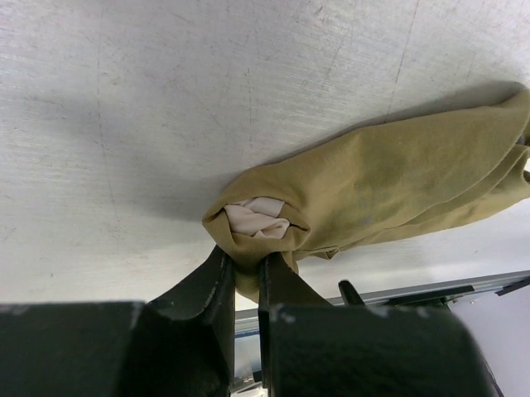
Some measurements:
(1) What is the lateral distance, with direction, from the gripper tips to the tan cloth seen at 400,179, in centimetres?
Solution: Right: 6 cm
